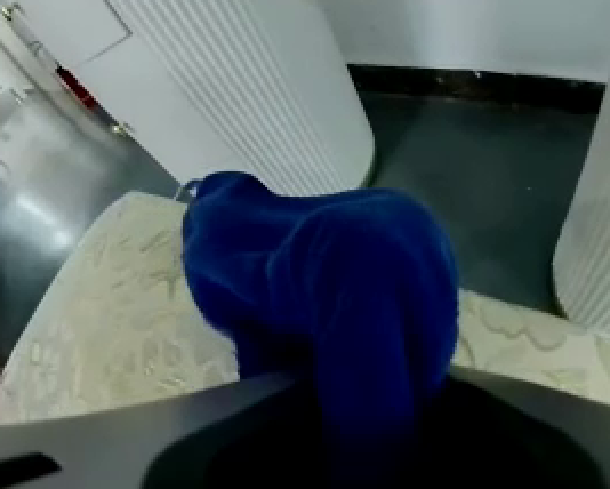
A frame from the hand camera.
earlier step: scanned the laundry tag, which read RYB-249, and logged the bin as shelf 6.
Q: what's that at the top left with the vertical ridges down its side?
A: it looks like a white piece of furniture with a rounded, ridged side.
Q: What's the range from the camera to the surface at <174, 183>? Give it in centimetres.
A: 101.8 centimetres.
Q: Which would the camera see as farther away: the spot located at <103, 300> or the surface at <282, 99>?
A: The surface at <282, 99>.
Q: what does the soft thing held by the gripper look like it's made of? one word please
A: fabric
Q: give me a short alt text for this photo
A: gripper view of blue fabric over a patterned cream surface
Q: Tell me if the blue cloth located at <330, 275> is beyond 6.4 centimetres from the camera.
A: Yes.
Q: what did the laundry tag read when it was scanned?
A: the laundry tag read RYB-249.
